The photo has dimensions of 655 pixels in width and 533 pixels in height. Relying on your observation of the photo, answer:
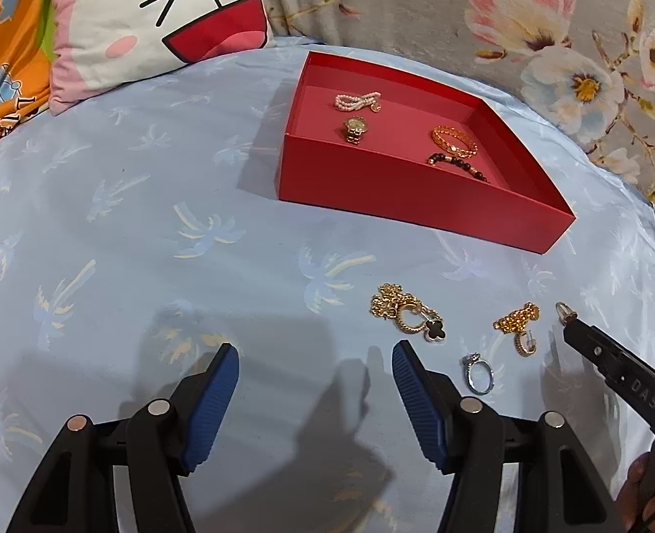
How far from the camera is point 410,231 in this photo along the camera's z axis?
203 mm

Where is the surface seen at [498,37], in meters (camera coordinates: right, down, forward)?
(0.292, -0.380, 0.340)

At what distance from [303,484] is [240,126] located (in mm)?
266

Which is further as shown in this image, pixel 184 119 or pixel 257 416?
pixel 184 119

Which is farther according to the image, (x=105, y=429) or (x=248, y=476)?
(x=248, y=476)

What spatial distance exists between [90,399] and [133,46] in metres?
0.39

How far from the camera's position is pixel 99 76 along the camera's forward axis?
0.792 ft

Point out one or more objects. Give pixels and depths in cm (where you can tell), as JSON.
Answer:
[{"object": "red tray", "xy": [412, 199], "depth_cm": 19.3}, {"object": "gold watch", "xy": [354, 128], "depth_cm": 25.4}, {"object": "silver ring", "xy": [478, 373]}, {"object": "pink cat pillow", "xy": [155, 9]}, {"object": "black clover", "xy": [435, 330], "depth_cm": 15.6}, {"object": "black bead bracelet", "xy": [458, 163]}]

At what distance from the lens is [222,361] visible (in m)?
0.10

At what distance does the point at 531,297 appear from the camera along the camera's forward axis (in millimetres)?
194

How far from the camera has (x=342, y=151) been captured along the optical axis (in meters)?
0.17

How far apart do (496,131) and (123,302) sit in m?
0.40

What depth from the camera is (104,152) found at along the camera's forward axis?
19.5cm

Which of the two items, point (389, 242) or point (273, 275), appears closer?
point (273, 275)

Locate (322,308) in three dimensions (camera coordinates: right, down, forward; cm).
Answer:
(-0.3, 2.1, 15.3)

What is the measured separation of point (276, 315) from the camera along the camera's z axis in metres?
0.15

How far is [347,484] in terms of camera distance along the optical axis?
0.10m

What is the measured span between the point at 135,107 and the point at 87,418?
0.32 m
